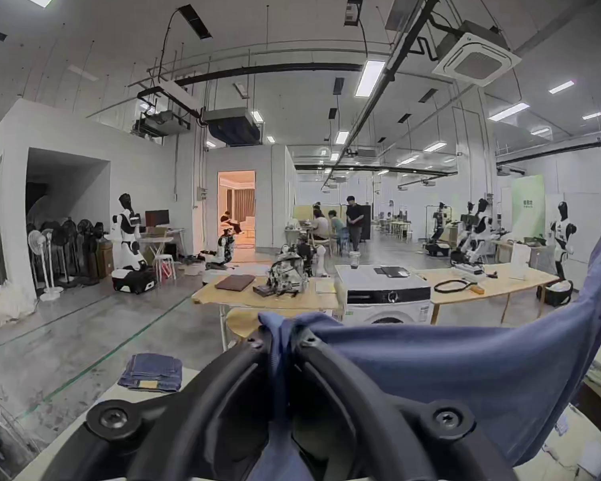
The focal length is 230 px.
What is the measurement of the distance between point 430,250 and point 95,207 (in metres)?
8.346

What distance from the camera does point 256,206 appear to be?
6.119 m

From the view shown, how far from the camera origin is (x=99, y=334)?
1665 millimetres

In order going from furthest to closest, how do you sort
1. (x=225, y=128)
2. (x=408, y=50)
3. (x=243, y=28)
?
(x=225, y=128) > (x=243, y=28) > (x=408, y=50)

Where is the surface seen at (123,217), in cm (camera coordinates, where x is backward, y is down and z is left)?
(-265.3, -31.0, 260.8)

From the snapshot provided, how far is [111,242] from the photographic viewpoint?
136.59 inches

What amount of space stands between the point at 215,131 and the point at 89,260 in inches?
156.27

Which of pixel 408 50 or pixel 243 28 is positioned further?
pixel 243 28

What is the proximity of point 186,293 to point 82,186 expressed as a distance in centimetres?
359.2

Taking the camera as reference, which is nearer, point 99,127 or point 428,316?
point 428,316

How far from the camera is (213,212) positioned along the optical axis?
239.19 inches

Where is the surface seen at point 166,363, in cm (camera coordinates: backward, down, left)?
(-84.6, 59.2, 61.1)

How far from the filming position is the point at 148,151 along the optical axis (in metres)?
4.376

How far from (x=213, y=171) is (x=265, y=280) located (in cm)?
526.8

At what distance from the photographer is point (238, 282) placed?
1.677 meters

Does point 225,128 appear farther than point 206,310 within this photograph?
Yes

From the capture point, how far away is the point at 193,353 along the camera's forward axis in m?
1.753

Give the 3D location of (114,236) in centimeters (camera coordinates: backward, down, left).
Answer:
(-264.2, -1.8, 277.3)

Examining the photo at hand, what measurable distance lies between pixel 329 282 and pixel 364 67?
3073mm

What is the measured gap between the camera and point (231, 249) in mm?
3519

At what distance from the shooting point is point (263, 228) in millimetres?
6163

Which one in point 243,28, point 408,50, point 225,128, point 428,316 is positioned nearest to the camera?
point 428,316

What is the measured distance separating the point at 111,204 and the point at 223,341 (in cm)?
385.2
